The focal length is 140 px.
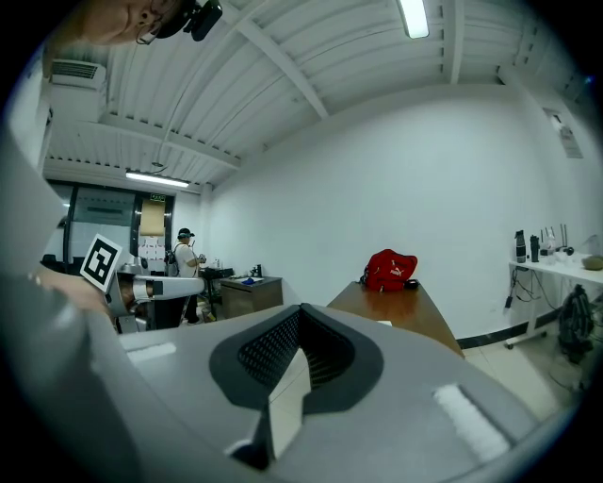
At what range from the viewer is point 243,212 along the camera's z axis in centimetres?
227.1

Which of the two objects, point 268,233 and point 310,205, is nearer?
point 310,205

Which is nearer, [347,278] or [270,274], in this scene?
[347,278]

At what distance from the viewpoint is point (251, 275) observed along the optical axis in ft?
6.630

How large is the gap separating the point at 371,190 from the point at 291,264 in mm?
1189

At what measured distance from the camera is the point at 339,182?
1.388 meters

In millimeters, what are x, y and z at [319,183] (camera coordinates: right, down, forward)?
(193, -608, 1514)

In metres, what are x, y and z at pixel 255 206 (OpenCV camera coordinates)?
(-0.712, -0.494, 2.093)

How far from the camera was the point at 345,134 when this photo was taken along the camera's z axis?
1350 millimetres

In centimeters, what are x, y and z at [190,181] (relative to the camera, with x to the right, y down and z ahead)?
(-275.3, -140.3, 285.7)

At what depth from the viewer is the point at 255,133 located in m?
1.836

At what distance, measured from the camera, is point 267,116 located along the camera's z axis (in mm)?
1549

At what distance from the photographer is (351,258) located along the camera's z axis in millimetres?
1302

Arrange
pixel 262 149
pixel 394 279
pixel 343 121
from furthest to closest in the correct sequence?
pixel 262 149, pixel 343 121, pixel 394 279

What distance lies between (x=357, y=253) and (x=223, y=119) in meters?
2.391

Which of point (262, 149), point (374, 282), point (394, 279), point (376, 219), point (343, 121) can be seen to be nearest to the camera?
point (394, 279)

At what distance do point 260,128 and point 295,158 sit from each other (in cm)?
78.4

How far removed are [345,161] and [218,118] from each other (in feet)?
5.932

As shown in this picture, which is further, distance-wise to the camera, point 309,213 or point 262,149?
point 262,149

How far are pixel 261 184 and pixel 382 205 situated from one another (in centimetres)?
169.7

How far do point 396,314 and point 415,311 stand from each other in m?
0.100

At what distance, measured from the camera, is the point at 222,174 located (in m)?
2.819

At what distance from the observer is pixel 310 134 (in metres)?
1.603
